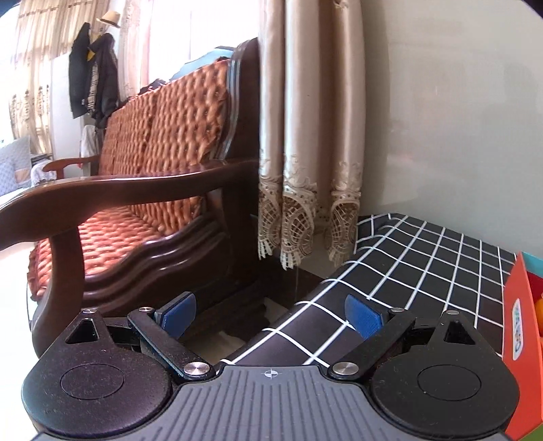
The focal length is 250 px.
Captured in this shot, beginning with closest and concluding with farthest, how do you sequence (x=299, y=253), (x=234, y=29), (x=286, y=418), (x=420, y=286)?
(x=286, y=418)
(x=420, y=286)
(x=299, y=253)
(x=234, y=29)

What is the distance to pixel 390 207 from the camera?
0.504 m

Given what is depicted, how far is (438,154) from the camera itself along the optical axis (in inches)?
15.67

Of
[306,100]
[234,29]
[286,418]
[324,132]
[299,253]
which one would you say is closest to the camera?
[286,418]

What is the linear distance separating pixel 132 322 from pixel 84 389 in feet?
0.130

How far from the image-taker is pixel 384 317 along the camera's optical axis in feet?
0.318

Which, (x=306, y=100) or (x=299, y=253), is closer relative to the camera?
(x=306, y=100)

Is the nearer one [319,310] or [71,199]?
[319,310]

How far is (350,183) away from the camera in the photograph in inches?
18.75

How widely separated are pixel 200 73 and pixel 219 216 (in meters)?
0.428

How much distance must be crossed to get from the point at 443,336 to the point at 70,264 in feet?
1.591

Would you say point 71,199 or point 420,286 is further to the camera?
point 71,199

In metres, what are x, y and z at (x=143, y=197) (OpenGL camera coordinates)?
(-0.215, 0.061, -0.383)

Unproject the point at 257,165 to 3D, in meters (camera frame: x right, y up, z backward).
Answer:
(-0.032, 0.154, -0.555)

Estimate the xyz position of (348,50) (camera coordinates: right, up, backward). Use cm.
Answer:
(14.5, 34.7, -36.9)

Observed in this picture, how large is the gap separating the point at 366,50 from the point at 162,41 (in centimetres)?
133.1

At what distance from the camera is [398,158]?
1.509 ft

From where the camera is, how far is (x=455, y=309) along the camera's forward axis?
0.203 meters

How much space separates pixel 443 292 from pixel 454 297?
15 millimetres

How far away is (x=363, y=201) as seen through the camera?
545 millimetres

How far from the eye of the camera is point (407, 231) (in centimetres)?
37.3

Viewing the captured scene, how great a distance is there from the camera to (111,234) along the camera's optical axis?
0.690 m

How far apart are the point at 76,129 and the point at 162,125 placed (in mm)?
1710
